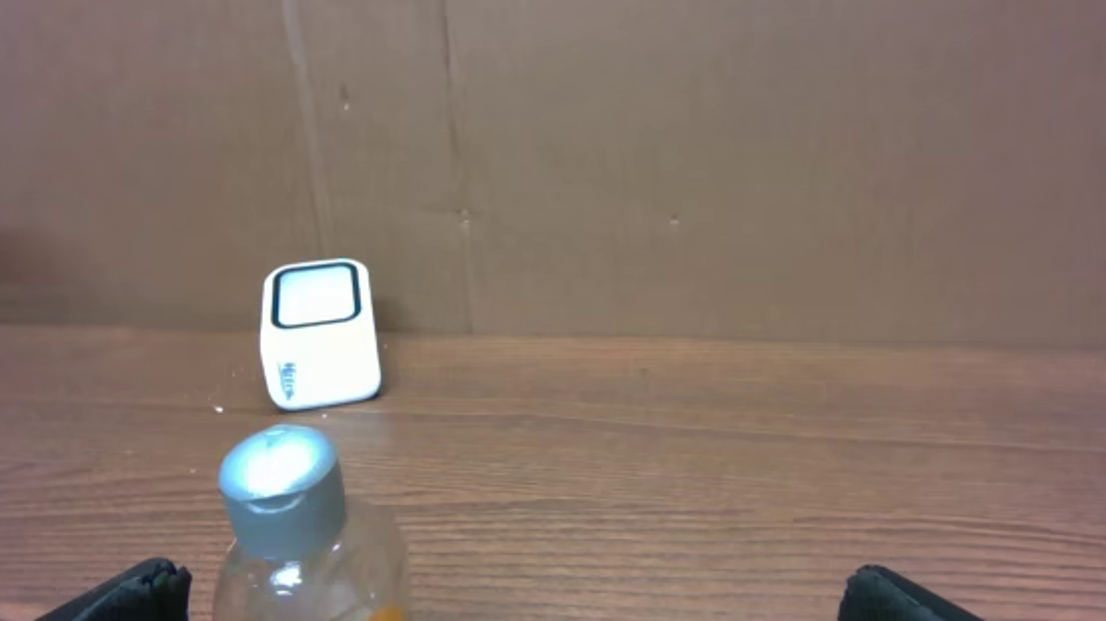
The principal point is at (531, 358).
Tell me the x, y and z of the white barcode scanner as seen from the camera, in inches, with x right, y down, z forward.
-6.5, 0.1, 20.1
